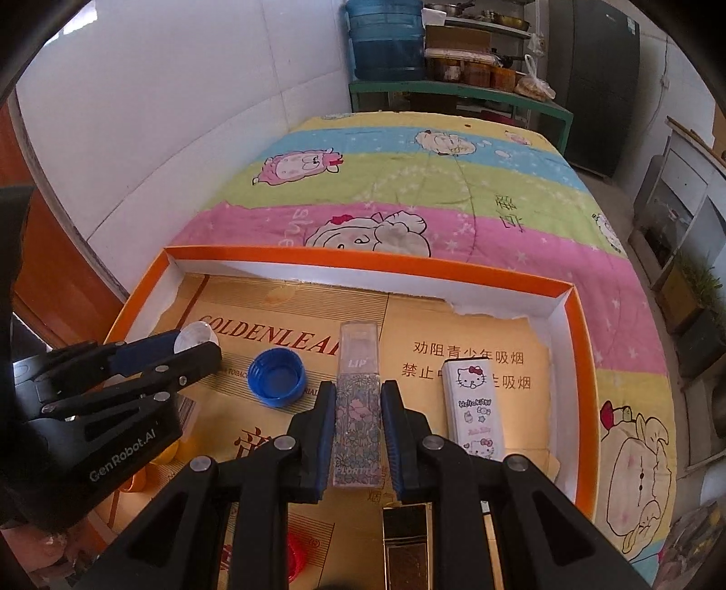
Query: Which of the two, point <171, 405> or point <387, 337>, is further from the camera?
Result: point <387, 337>
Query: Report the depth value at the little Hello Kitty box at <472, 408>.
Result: 11.6 cm
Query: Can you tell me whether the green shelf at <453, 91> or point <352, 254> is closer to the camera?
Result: point <352, 254>
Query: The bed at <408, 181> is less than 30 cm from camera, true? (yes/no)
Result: yes
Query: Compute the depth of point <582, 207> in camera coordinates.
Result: 22.8 cm
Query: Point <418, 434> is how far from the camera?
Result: 8.6 cm
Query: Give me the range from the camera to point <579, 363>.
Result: 11.1 cm
